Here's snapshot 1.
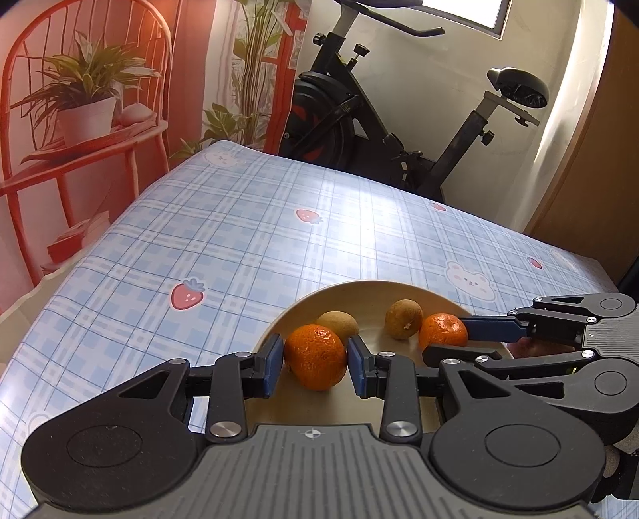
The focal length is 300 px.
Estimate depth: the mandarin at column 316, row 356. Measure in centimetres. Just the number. 13.7
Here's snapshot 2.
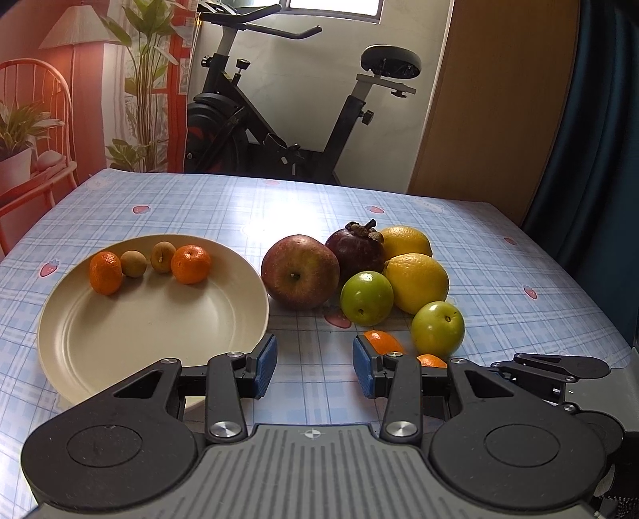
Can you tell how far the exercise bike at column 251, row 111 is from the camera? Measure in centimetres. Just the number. 101.5
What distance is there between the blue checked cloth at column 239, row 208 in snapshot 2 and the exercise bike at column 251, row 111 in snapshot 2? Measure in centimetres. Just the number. 82.0
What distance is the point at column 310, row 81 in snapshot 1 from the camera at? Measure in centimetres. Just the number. 96.1
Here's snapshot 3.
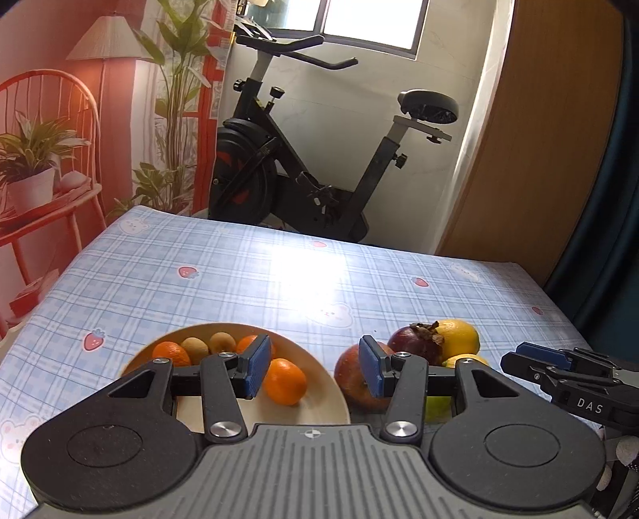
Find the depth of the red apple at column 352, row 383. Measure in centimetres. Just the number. 23.7
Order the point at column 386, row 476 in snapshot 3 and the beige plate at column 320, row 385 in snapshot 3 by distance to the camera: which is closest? point at column 386, row 476 in snapshot 3
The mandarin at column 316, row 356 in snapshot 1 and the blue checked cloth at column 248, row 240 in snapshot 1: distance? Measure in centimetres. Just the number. 15.7
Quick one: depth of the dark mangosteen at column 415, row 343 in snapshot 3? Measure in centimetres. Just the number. 27.4
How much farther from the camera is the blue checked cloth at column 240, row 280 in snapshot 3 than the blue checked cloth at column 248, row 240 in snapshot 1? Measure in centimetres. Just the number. 11.9
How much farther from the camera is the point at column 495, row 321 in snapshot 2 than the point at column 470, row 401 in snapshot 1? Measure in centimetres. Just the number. 22.1
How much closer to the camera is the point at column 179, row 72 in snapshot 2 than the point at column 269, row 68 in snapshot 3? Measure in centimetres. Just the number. 33.5
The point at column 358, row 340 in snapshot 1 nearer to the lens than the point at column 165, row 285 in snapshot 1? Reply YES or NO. YES
